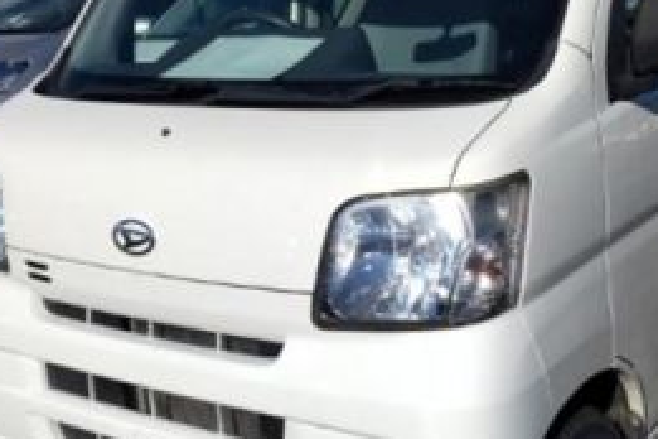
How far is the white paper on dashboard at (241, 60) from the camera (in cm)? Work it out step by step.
Endpoints: (160, 76), (322, 38)
Actual span ≈ 40.3 cm
Apparent span = sqrt((322 - 160)^2 + (76 - 38)^2) = 166 px
Focal length ≈ 1040 px
Depth = focal length * actual span / apparent span = 1040 * 40.3 / 166 = 252.5 cm
